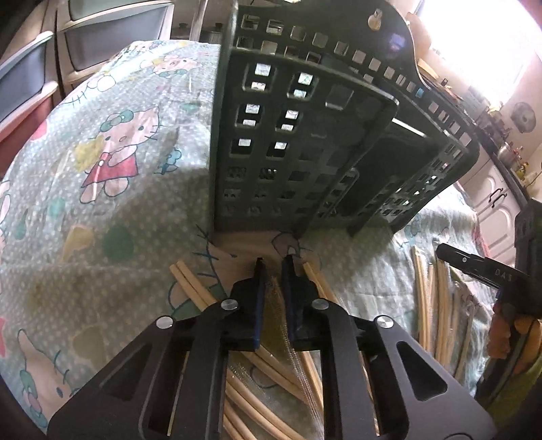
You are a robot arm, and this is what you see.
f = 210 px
> From the camera's point of view, which is nearer: the spot at <253, 375> or the spot at <320, 234>?
The spot at <253, 375>
> Estimate the real-world distance between the spot at <233, 197> and the spot at <253, 375>.
95 millimetres
> Need to know the nearer one: the spot at <382, 320> or the spot at <175, 269>.
The spot at <382, 320>
> Taking 50 millimetres as the threshold, is the spot at <312, 391> beyond it from the camera? Reply YES or NO.
YES
> Work out how far the spot at <423, 250> is from the spot at <320, 234>.
134 millimetres
> Okay, the spot at <233, 197> versus the spot at <423, 250>: which one's closer to the camera?
The spot at <233, 197>
